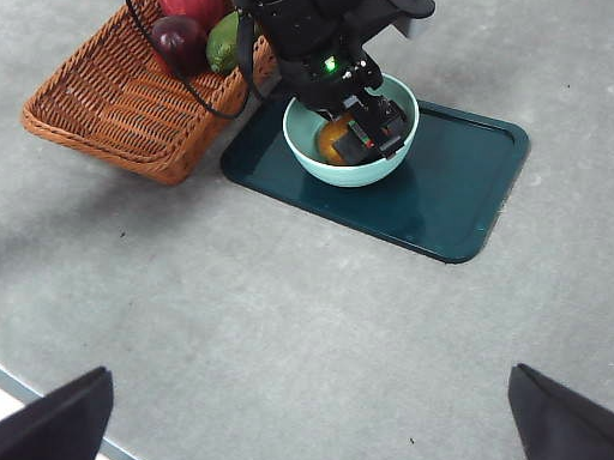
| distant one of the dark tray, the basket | The basket |
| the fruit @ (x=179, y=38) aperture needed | 5.0 cm |
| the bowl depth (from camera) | 49.2 cm |
